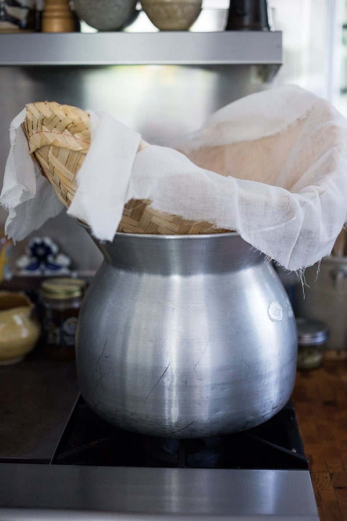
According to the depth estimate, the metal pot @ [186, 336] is 77.8 cm from the camera.
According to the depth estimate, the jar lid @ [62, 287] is 116.9 cm from the camera.
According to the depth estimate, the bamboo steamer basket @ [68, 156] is 74.2 cm from the camera.
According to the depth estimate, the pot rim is 75.8 cm from the camera.
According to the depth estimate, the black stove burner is 83.0 cm from the camera.
